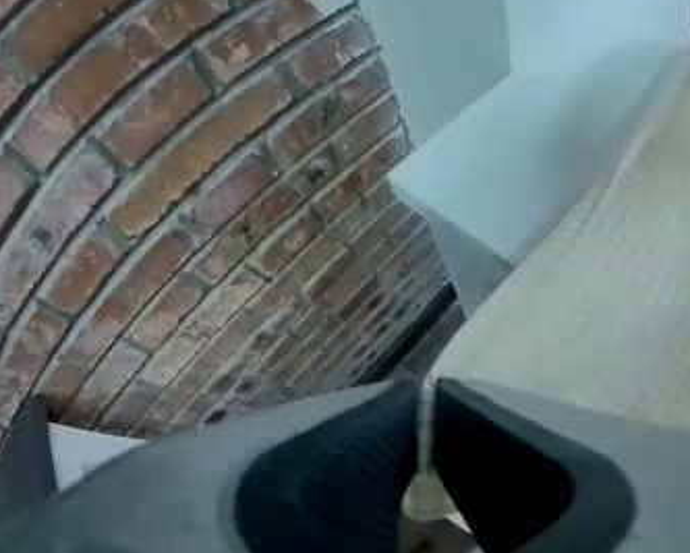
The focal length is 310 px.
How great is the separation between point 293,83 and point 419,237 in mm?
399

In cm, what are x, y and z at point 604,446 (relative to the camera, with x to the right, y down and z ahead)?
(5.7, 4.3, 5.4)

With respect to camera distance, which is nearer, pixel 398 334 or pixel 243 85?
pixel 243 85

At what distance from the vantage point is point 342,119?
1.220 ft

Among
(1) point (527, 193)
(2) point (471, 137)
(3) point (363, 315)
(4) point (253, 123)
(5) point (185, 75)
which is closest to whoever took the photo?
(1) point (527, 193)

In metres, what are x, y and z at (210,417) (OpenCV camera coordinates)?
(-0.266, 0.272, 0.598)

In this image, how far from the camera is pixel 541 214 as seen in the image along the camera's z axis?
139 mm

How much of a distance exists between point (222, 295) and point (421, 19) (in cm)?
41.6

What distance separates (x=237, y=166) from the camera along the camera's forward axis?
0.347m

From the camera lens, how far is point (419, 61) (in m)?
0.286

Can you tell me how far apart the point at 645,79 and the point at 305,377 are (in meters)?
0.752

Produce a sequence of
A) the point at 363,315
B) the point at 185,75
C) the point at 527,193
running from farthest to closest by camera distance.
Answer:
the point at 363,315 > the point at 185,75 > the point at 527,193

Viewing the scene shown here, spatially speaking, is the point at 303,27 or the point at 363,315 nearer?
the point at 303,27

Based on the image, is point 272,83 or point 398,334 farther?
point 398,334

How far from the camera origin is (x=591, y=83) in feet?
0.524

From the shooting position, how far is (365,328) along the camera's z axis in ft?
2.383

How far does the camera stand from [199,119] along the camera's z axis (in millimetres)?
294

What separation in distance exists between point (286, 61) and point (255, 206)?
175 mm

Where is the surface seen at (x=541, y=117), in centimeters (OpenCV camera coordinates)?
(13.0, -10.9, 16.6)

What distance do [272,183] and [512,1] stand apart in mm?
321

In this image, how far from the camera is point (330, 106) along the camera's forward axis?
1.158 ft

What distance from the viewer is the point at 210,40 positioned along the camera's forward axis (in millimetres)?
249

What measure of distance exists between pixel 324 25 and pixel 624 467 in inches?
15.96
